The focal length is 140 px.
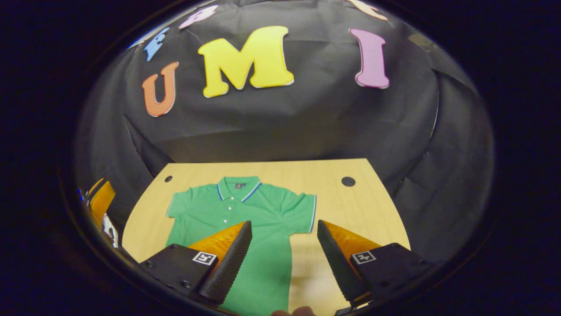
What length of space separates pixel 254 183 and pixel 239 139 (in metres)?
0.210

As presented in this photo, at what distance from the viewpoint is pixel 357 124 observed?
46.5 centimetres

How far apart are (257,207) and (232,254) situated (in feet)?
1.129

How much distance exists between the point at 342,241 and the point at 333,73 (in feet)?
1.602

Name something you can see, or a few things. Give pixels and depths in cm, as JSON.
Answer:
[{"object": "wooden table", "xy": [350, 206], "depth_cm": 38.1}, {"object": "green polo shirt", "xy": [228, 206], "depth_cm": 41.5}]

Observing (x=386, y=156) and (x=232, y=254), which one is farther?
(x=386, y=156)

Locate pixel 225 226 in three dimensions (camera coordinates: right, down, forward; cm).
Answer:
(-16.3, 21.5, 35.1)

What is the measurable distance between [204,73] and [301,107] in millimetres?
401

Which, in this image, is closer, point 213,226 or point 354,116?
point 213,226

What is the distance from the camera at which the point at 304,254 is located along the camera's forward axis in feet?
0.893

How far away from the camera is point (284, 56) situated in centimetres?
33.1

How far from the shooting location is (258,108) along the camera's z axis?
455mm

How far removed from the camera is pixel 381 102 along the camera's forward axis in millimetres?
381

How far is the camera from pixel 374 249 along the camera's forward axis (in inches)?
2.47

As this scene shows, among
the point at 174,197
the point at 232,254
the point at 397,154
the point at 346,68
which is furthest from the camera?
the point at 397,154

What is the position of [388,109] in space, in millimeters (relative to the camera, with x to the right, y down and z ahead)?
(417, -231, 389)

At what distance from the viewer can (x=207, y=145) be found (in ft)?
1.874

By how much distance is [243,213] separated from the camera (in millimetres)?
386
